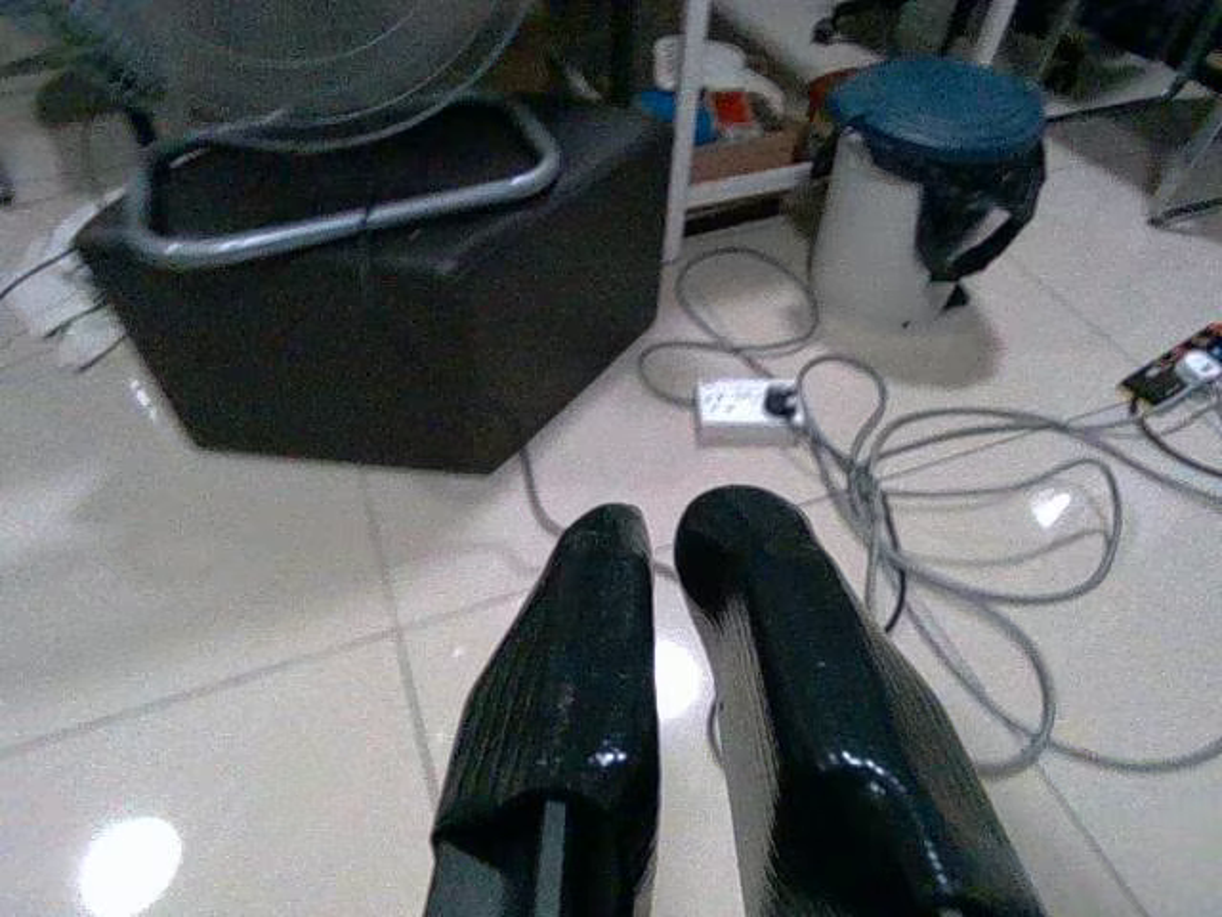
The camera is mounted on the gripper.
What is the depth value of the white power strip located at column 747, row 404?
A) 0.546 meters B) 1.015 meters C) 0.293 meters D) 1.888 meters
B
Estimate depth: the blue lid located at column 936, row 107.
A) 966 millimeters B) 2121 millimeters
A
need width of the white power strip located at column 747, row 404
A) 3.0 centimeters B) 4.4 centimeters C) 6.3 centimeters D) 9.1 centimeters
D
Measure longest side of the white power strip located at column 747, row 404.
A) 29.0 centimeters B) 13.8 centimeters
B
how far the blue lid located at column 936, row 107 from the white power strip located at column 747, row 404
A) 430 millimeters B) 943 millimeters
A
